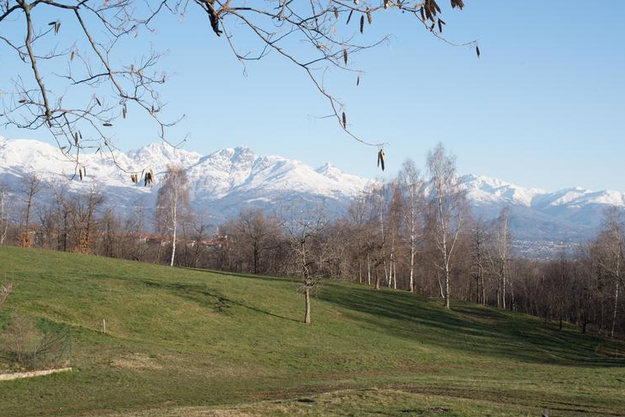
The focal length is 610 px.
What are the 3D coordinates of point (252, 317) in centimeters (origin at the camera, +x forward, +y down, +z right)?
(4557, 815, -441)

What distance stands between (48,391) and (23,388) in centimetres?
95

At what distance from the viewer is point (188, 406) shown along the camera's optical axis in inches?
883

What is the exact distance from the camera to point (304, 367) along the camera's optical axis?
34863mm

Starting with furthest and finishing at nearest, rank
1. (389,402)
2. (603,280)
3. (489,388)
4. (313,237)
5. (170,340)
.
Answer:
1. (603,280)
2. (313,237)
3. (170,340)
4. (489,388)
5. (389,402)

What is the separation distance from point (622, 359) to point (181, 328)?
33599 millimetres

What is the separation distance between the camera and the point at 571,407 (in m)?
21.2

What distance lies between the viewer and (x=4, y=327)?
30.2 meters

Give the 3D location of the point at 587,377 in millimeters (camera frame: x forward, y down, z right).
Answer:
(31814, 9078, 14792)

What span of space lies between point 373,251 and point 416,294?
11.2 meters

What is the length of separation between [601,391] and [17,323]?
85.8 ft

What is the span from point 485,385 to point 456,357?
1534 centimetres

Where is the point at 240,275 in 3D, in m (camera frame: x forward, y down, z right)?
(67.10, 7.32, -7.86)

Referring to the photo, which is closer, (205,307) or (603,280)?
(205,307)

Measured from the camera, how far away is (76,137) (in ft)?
22.3

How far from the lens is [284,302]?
2022 inches

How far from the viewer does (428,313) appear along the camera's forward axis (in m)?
57.6

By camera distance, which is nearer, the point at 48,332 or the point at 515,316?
the point at 48,332

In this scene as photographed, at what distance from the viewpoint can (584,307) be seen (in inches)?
2715

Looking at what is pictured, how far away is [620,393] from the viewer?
2529cm

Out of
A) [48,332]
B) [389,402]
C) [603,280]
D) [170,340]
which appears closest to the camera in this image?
[389,402]

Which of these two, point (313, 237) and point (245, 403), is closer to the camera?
point (245, 403)

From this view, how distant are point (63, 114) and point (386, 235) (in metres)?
73.6
